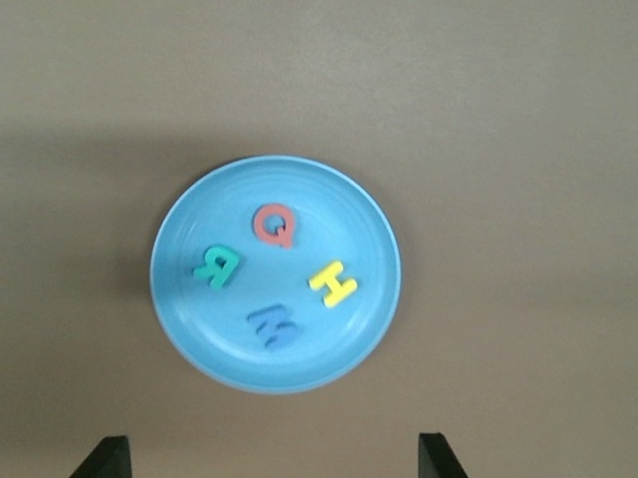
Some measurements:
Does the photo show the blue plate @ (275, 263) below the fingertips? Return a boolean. False.
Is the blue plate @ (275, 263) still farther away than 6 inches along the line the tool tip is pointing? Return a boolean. true
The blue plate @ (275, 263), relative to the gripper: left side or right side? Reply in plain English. To reach the blue plate @ (275, 263), the hand has to go left.
